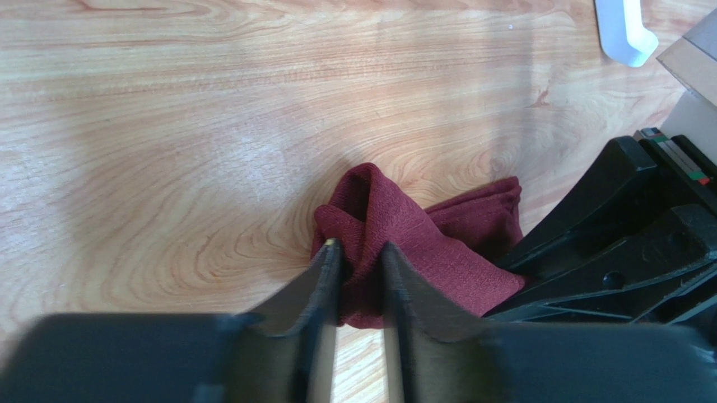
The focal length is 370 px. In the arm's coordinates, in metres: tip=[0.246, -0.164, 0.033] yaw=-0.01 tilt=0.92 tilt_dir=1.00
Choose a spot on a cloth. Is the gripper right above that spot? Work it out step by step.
Cloth: pixel (379, 211)
Spot straight below the gripper: (361, 251)
Gap right in the picture ≈ 0.009 m
Gap up in the picture ≈ 0.016 m
Picture right, in the arm's axes = (cos(yaw), sin(yaw)) = (cos(-0.01), sin(-0.01)) = (1.000, -0.010)
Picture up, in the arm's axes = (-sin(yaw), cos(yaw)) = (0.010, 1.000)
Move = gap right · picture right + gap up · picture up = 0.009 · (1.000, -0.010) + 0.016 · (0.010, 1.000) = (0.009, 0.016) m
New position = tip + move = (0.246, -0.164) + (0.009, 0.016) = (0.255, -0.148) m
Length of the move = √(0.009² + 0.016²) = 0.018 m
Lined up (within 0.02 m)? 0.018 < 0.02, so yes
